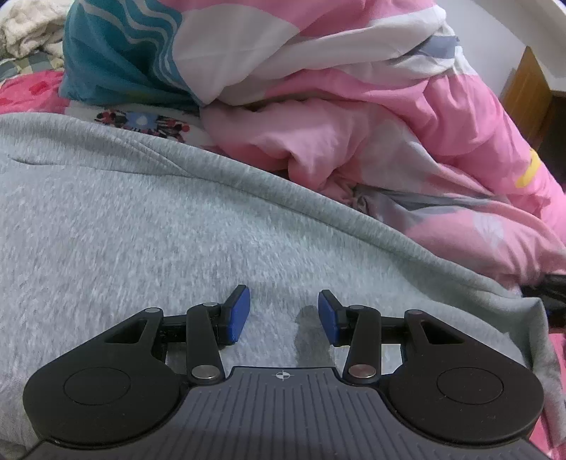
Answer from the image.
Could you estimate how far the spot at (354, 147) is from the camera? 10.3 in
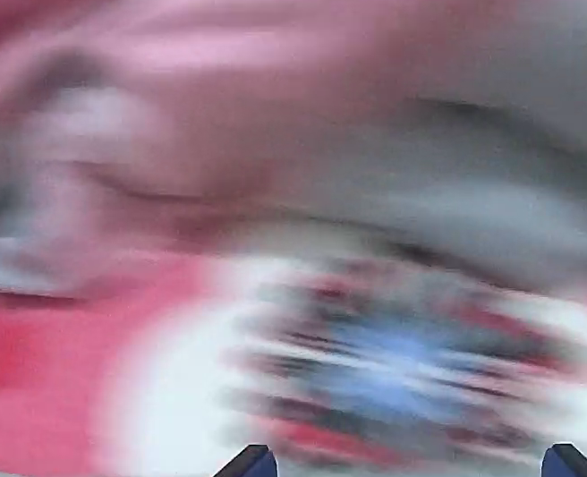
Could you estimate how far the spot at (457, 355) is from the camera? 10.6 in
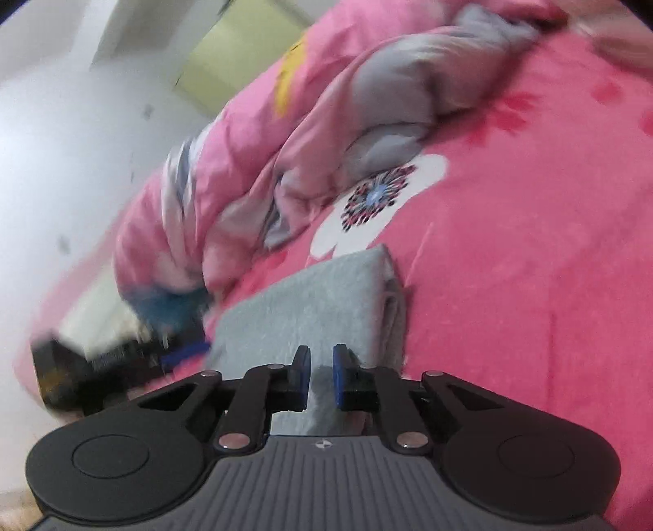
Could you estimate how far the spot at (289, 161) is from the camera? 18.9 in
